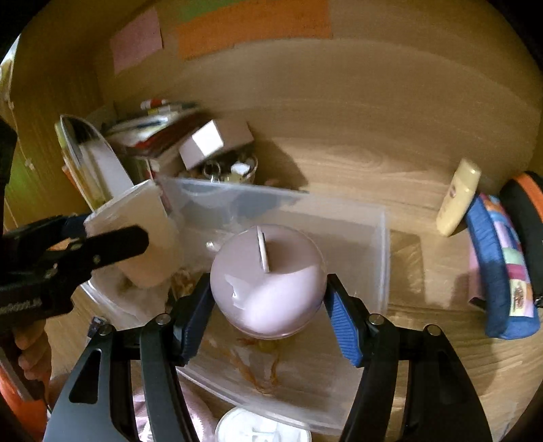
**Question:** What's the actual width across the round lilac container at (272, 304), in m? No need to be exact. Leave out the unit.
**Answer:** 0.06

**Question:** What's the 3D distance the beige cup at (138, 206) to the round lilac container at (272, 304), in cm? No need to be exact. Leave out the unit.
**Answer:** 10

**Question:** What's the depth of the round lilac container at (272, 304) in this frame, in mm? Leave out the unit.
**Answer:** 85

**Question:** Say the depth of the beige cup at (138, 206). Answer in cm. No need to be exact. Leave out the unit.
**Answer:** 12

